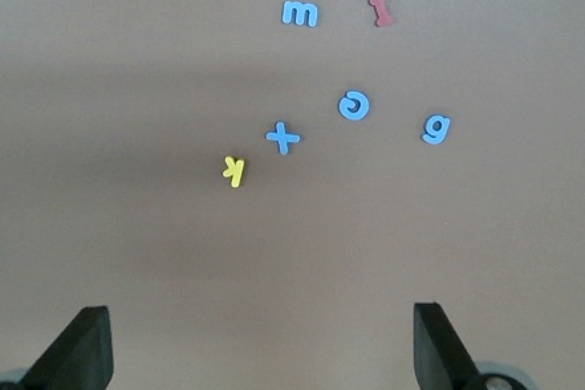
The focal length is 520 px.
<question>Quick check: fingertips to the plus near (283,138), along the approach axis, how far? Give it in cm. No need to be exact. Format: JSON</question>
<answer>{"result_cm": 42}</answer>
